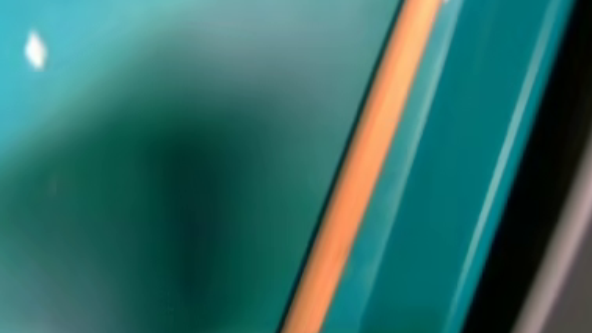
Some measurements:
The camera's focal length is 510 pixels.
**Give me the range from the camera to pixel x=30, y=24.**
That's 9.7 centimetres.

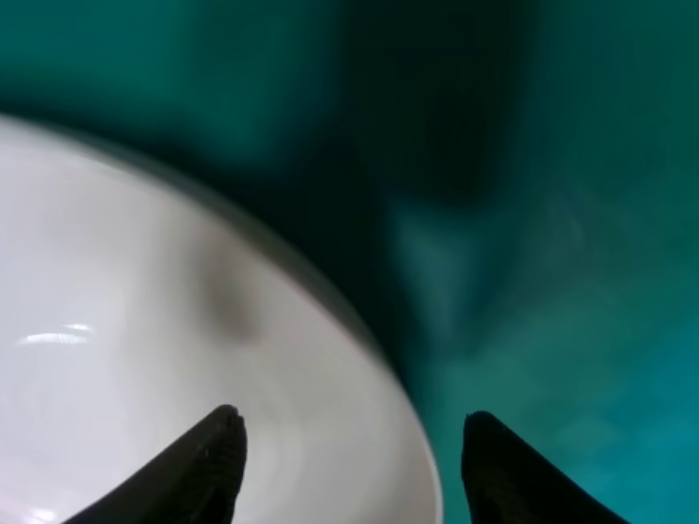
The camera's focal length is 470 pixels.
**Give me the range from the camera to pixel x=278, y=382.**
That's 10.9 centimetres.

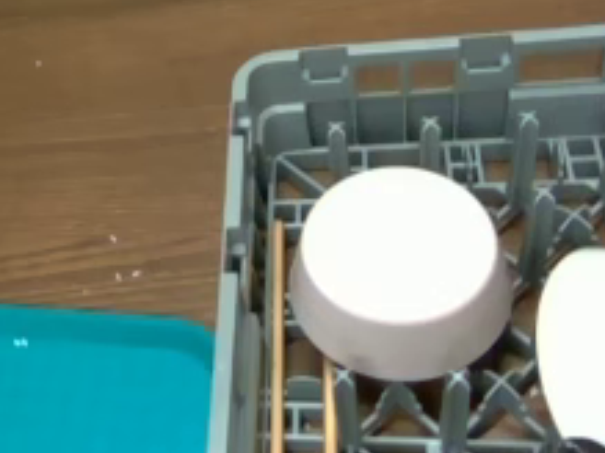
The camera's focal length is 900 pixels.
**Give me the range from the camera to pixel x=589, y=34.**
That's 55.5 centimetres.

